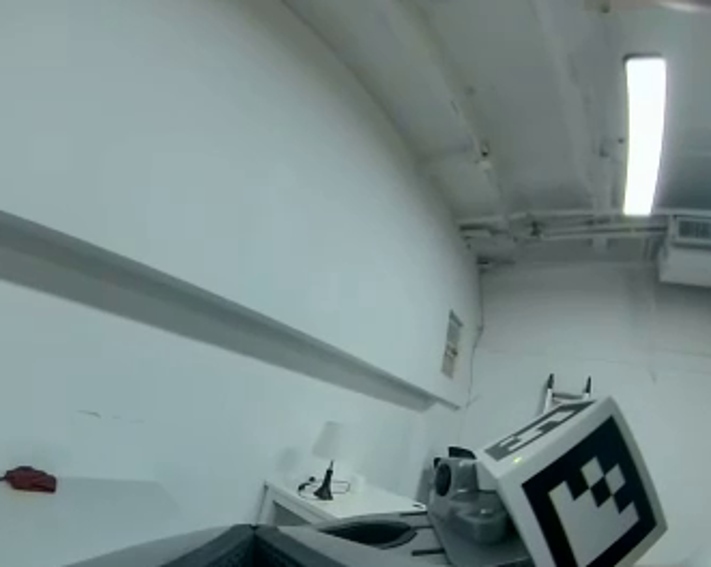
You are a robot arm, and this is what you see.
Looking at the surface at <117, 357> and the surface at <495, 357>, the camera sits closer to the surface at <117, 357>.
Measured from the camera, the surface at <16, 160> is 386mm away.
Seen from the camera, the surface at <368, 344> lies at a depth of 1280mm.
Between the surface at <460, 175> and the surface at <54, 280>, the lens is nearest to the surface at <54, 280>.
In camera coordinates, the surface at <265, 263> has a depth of 873mm.
